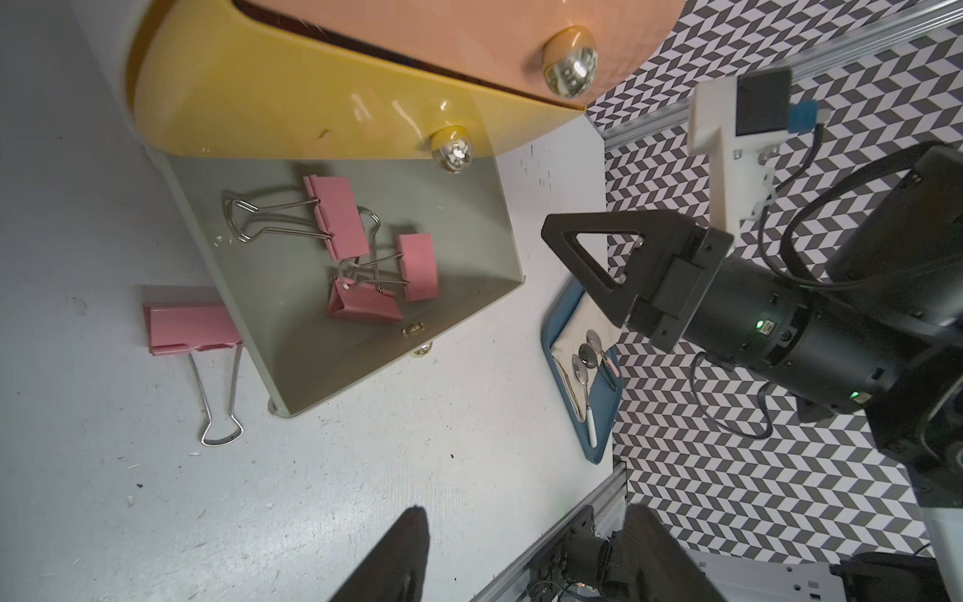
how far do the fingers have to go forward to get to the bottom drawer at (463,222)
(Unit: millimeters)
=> 244 mm
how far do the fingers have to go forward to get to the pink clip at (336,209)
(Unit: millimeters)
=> 182 mm
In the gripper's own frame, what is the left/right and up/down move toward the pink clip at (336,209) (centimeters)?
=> left: 12.1 cm; up: 4.7 cm
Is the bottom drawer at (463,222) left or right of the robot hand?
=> left
